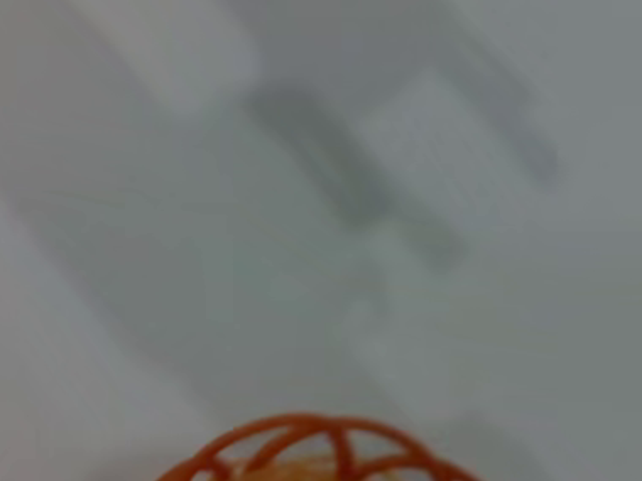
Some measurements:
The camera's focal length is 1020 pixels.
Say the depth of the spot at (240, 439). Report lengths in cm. Estimated at 25.9 cm.
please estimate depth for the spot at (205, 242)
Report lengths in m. 0.282 m.
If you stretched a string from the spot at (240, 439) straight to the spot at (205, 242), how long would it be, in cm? My estimate is 5.7 cm.
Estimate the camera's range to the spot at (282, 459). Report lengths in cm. 26.1 cm, roughly.
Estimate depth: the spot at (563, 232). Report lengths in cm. 33.8 cm, roughly.
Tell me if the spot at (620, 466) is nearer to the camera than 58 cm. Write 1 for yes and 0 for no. 1
